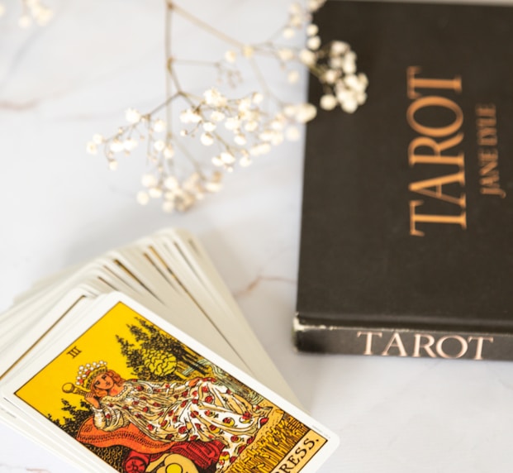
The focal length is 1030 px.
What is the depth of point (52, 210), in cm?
49.9
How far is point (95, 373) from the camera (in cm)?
42.9
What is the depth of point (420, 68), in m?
0.508
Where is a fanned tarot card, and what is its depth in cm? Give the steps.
Position in the image: (156, 402)
Opposite edges: (25, 365), (332, 449)
Apparent size = √((332 - 25)² + (449 - 365)²) = 318 px
Real size ≈ 13.2 cm
Distance from the camera = focal length × real size / apparent size = 1030 × 13.2 / 318 = 42.8 cm
